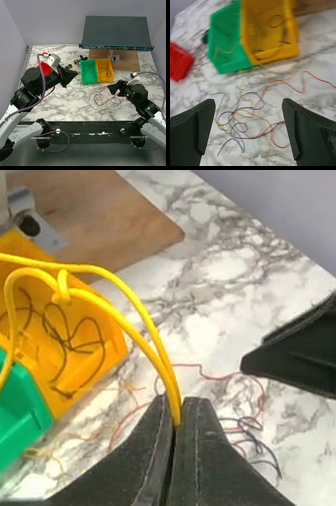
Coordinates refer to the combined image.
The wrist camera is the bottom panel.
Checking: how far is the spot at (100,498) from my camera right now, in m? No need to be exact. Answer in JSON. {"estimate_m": 0.08}
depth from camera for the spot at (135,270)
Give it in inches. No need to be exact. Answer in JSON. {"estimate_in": 30}
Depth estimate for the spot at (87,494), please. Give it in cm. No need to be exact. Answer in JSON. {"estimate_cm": 8}
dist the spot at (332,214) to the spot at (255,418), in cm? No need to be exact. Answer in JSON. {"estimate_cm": 37}
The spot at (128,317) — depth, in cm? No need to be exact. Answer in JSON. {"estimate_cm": 70}
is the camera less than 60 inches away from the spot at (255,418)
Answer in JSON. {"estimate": true}
